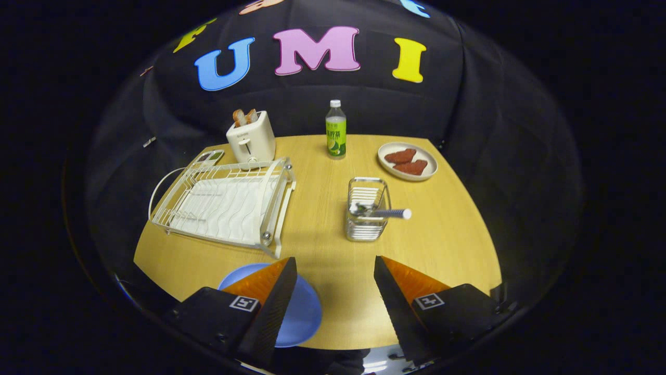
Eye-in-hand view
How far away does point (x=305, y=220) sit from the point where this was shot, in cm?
37 cm.
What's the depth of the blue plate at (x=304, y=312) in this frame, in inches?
8 in.
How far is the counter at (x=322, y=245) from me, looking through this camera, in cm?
33 cm.
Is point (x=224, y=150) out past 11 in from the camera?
Yep.
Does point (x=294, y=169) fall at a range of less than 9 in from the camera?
Nope.
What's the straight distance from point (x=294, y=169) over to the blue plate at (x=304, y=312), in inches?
17 in.
